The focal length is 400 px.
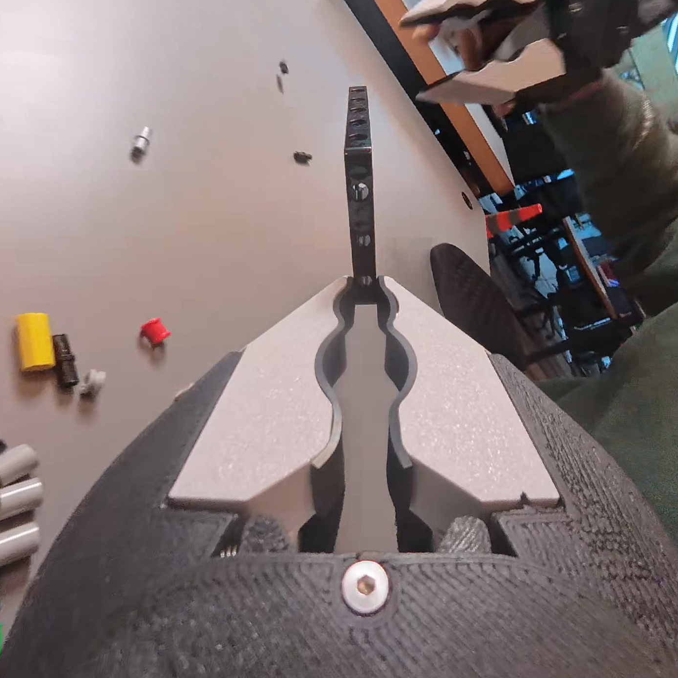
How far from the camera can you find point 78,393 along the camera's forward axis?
130 mm

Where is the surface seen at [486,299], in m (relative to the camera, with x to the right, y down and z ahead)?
(0.167, -0.047, 0.428)

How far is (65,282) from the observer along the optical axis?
0.139m

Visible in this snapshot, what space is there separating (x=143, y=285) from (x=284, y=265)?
0.084 metres

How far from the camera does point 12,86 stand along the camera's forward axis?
150mm

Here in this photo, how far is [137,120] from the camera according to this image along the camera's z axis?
18.6 cm

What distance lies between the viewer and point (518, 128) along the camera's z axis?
1314 millimetres

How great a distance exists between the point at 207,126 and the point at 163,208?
75 mm

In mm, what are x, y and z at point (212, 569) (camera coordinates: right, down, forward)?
(-16, 30, 55)

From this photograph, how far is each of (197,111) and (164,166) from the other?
2.24 inches

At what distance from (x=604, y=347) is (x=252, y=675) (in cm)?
277.1

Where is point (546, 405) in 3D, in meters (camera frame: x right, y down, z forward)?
(0.043, 0.013, 0.080)

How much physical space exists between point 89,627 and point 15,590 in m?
0.073

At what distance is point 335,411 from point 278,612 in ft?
0.120

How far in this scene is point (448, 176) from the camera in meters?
0.598

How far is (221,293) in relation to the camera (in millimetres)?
185

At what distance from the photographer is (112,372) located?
0.457 ft

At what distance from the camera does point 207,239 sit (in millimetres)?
191
